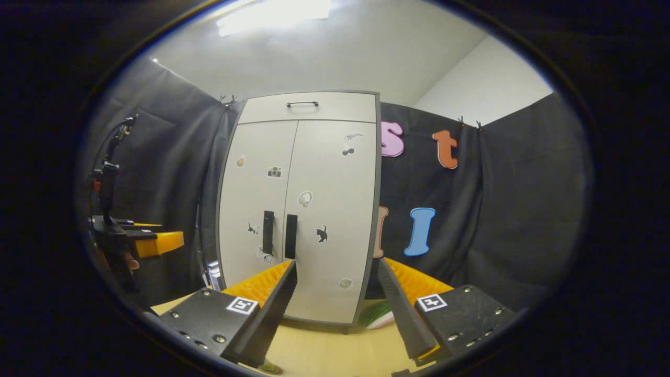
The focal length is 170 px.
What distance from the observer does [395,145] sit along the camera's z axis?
2.733ft

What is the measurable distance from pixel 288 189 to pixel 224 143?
2.451ft

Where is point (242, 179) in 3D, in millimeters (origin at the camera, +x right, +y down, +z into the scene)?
(-310, -48, 498)

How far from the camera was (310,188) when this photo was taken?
485mm

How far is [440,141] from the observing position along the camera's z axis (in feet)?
2.747

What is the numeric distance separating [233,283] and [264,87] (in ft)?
8.101

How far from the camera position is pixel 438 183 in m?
0.823

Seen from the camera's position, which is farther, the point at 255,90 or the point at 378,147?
the point at 255,90

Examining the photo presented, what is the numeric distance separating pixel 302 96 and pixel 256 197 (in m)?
0.448

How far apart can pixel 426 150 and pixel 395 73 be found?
1488 millimetres

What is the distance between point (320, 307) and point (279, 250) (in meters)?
0.272

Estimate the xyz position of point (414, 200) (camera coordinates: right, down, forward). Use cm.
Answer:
(41.8, 4.7, 82.3)

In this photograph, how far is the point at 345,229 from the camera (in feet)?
1.539

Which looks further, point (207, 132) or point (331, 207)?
point (207, 132)

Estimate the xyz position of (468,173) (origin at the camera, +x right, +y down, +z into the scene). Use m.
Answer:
(0.834, -0.135, 0.807)

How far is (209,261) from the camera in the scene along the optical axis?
0.755 meters

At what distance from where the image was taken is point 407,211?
0.822 m

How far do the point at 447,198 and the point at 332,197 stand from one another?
74.2cm

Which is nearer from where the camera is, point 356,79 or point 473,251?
point 473,251

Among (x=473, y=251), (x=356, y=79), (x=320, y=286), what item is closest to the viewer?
(x=320, y=286)

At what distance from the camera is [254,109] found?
0.526 metres

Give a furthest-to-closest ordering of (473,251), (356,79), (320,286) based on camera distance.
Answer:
(356,79), (473,251), (320,286)

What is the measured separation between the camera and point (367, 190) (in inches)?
18.76
